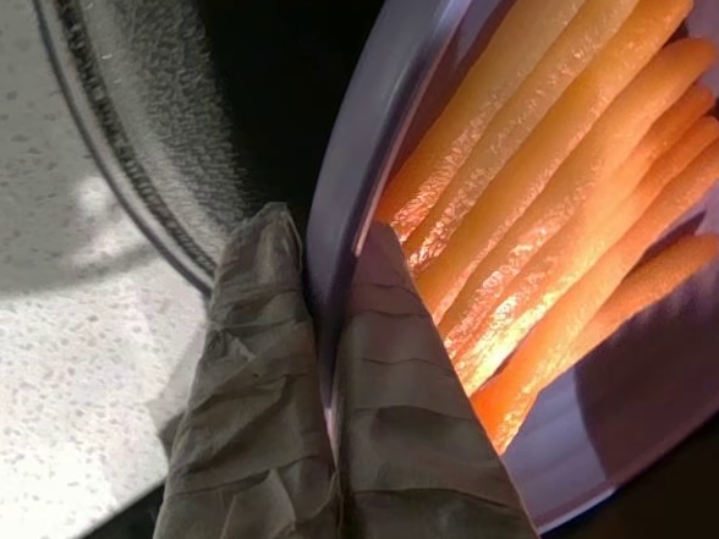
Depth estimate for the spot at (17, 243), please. around 8.6 inches
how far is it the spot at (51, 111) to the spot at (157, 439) around 5.7 inches
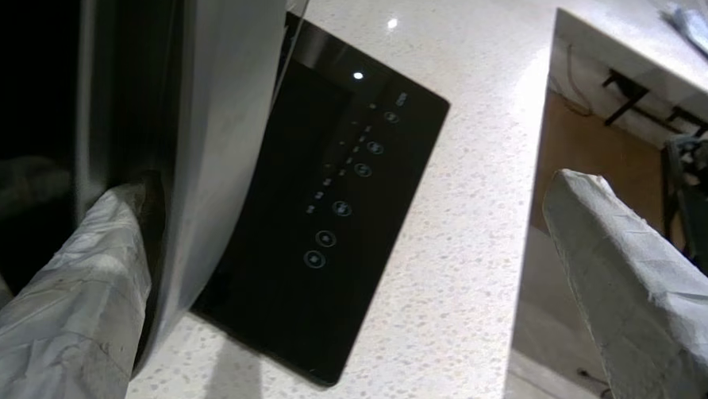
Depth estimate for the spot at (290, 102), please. around 15.6 inches
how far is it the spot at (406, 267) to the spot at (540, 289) around 54.5 inches
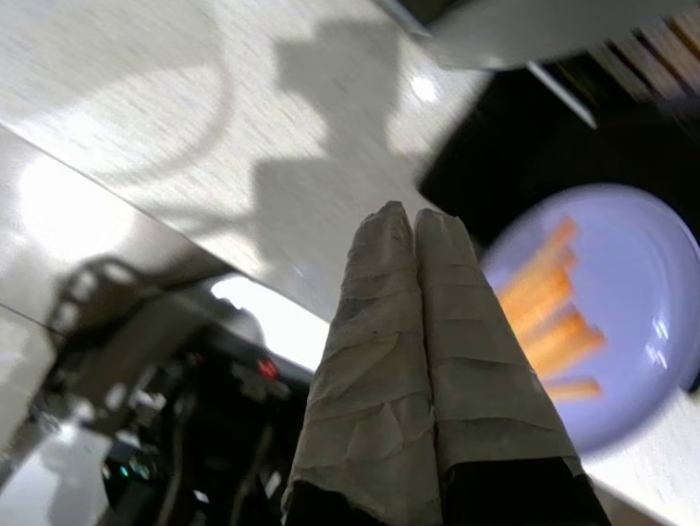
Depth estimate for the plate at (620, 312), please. around 17.9 inches
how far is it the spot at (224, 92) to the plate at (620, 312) around 12.9 inches
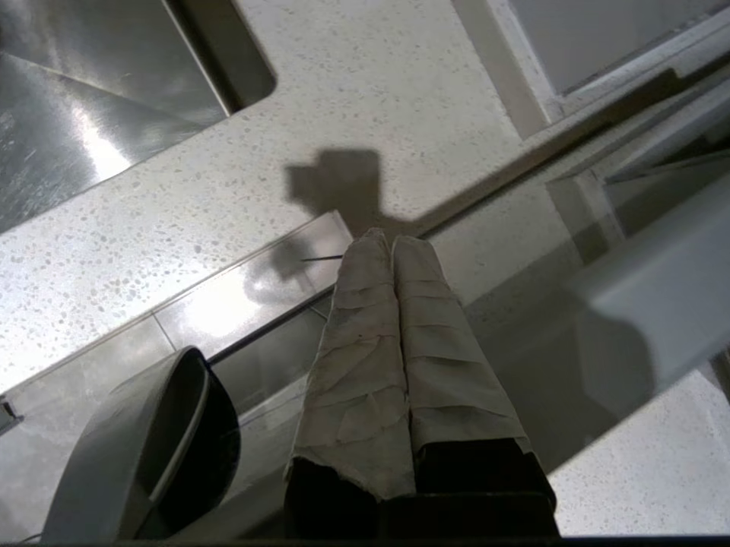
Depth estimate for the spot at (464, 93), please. around 16.5 inches
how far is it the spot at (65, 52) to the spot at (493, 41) around 12.9 inches
